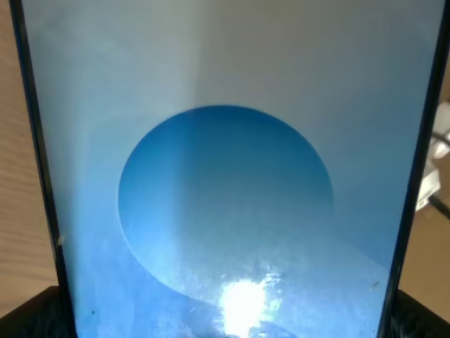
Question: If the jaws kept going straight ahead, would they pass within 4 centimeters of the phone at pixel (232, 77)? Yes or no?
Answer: No

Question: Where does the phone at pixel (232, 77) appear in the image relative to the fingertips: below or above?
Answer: Above

